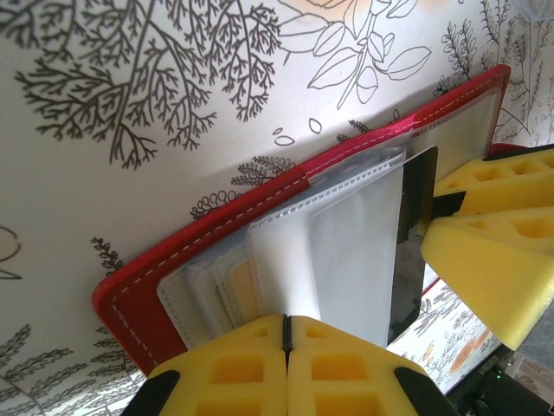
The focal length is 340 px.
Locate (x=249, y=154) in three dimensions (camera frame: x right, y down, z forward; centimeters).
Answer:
(-0.7, -1.3, 8.0)

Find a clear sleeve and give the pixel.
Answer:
(346, 261)

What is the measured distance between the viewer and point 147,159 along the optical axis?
0.066 m

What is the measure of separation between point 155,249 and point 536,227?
10.6cm

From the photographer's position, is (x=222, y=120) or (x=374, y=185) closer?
(x=222, y=120)

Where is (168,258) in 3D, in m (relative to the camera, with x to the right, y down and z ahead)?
(-0.025, 0.011, 0.075)

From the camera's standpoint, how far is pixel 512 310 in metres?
0.095

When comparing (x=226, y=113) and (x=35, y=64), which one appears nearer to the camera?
(x=35, y=64)

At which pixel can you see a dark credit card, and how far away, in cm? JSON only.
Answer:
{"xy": [415, 235], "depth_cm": 12.0}

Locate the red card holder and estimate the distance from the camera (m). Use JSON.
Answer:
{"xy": [143, 299], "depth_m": 0.074}

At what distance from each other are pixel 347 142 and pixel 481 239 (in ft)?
0.160

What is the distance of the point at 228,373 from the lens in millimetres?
70

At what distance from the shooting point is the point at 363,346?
2.80 inches

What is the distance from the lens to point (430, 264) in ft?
0.379

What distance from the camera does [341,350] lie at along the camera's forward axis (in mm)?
70

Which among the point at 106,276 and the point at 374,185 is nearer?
the point at 106,276

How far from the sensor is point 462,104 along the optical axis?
0.121 metres

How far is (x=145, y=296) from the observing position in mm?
74

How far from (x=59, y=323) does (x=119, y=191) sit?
0.101 feet
